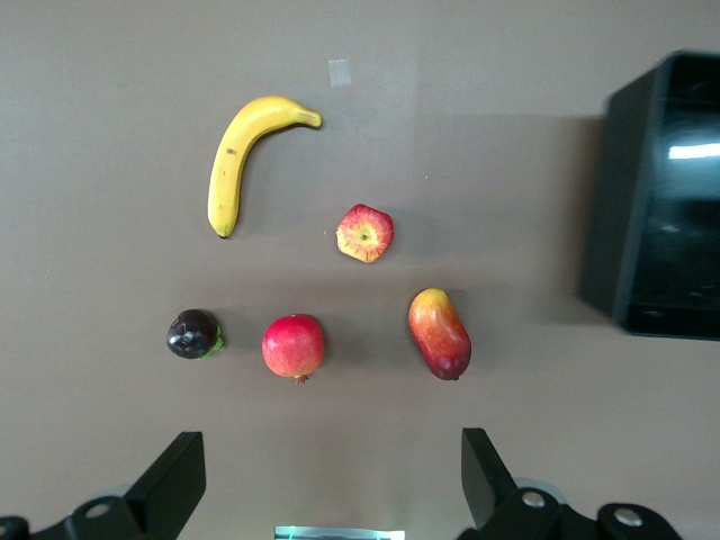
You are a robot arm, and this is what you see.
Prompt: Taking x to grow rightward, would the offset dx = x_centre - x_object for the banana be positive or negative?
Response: positive

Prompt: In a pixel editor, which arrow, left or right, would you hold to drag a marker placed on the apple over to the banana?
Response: left

